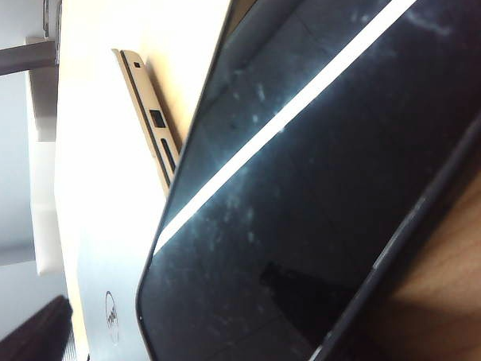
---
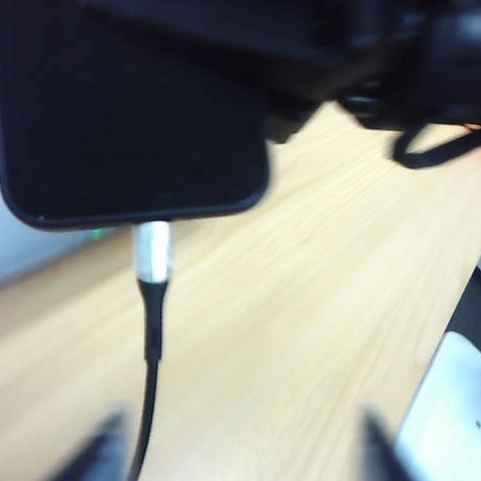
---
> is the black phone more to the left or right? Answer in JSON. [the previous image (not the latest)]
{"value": "right"}
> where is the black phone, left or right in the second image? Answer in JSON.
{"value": "left"}
